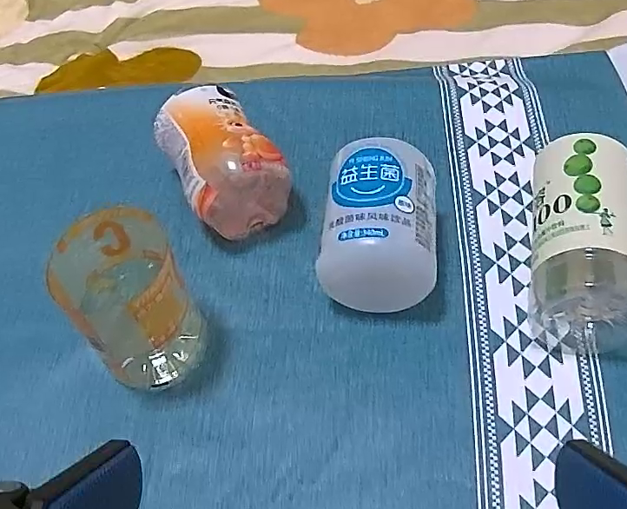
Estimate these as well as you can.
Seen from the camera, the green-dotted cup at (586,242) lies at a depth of 0.291 metres.
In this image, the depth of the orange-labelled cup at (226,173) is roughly 0.344 metres.
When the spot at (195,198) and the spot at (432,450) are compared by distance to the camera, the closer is the spot at (432,450).
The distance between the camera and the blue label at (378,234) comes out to 0.305 metres.
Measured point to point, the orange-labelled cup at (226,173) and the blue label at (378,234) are 0.093 metres apart.
